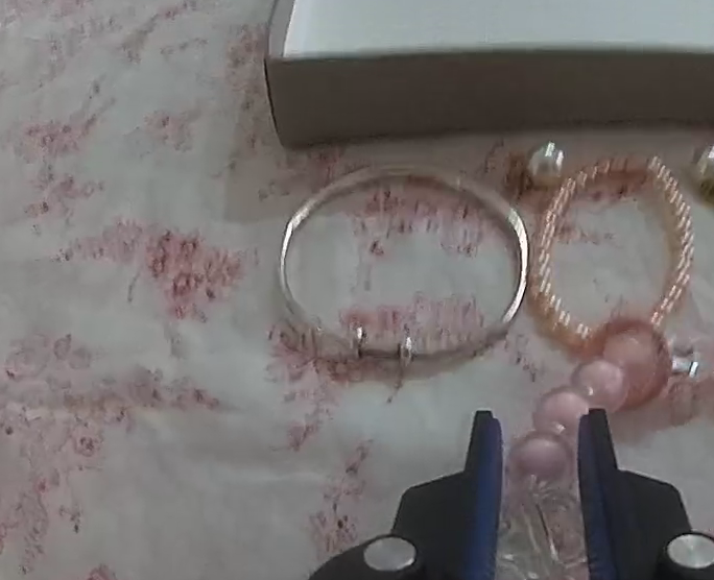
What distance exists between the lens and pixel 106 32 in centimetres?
29.7

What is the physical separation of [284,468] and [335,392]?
0.023 metres

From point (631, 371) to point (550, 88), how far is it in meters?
0.100

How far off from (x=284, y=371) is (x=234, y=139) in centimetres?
10.0

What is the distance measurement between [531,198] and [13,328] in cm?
16.7

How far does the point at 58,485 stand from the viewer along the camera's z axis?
145mm

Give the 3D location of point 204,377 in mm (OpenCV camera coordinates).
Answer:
(-40, 22, 161)

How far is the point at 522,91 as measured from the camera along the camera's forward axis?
0.635 ft

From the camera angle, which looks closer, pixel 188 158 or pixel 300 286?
pixel 300 286

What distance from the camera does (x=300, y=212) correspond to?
0.630ft

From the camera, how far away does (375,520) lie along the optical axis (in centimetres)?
13.2

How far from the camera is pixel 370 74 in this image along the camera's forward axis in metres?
0.190

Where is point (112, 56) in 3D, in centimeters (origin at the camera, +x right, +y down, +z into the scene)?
(-12.3, -10.6, 27.8)

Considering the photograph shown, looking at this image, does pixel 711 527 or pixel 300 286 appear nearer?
pixel 711 527

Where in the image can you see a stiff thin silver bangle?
(405, 278)

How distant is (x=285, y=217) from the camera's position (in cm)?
19.4

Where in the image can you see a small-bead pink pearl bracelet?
(614,252)

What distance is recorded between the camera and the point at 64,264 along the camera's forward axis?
0.633 ft
